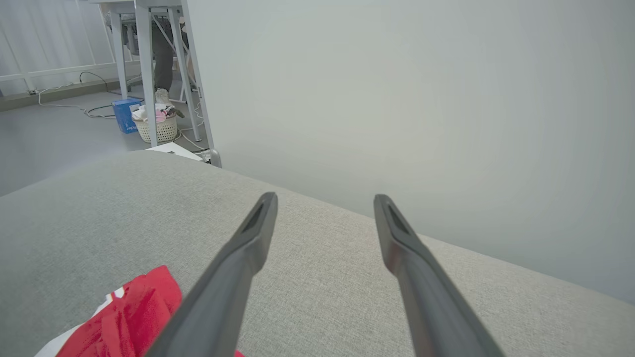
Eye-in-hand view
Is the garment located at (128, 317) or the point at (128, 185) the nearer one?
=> garment located at (128, 317)
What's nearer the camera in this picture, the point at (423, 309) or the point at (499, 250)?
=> point at (423, 309)
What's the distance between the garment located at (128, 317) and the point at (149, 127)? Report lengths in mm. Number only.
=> 1295
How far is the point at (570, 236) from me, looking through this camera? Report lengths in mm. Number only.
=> 430
